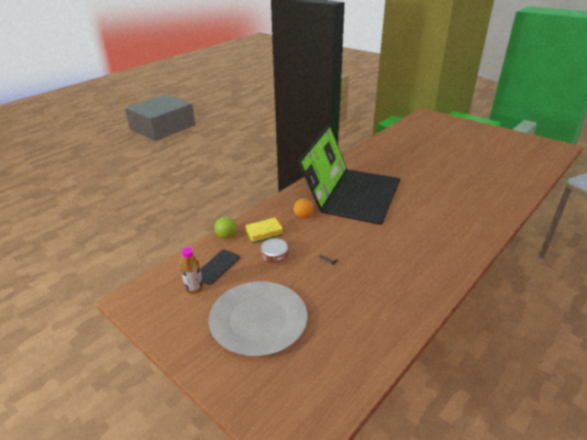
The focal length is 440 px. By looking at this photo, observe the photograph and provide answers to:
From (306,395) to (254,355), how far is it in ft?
0.514

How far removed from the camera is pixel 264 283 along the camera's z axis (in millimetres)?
1261

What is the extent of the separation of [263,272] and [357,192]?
0.544 meters

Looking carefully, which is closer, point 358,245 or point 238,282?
point 238,282

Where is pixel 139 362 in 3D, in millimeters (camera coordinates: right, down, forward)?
(-657, 611, 1860)

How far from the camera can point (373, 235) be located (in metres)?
1.467

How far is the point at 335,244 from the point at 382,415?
2.363ft

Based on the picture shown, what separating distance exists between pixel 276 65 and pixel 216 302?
1.610 metres

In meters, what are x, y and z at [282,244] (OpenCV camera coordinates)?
(-0.033, 0.076, 1.377)

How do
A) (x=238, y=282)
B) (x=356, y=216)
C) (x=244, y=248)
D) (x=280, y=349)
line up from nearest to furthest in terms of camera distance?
(x=280, y=349) < (x=238, y=282) < (x=244, y=248) < (x=356, y=216)

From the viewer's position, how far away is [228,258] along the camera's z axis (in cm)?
136.3

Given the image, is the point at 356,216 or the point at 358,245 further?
the point at 356,216

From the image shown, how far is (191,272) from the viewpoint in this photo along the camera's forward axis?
3.951ft

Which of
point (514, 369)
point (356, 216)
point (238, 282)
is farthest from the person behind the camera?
point (514, 369)

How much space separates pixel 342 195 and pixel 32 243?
6.459 ft

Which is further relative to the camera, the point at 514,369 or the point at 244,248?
the point at 514,369

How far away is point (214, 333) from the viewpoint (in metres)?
1.113

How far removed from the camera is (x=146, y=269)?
235.5 cm

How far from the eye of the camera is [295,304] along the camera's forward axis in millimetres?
1196

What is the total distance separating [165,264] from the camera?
1.358 m

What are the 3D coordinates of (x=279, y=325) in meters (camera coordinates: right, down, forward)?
(-0.037, 0.275, 1.147)

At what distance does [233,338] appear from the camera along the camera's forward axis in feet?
3.628

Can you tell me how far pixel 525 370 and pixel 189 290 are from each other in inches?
55.77
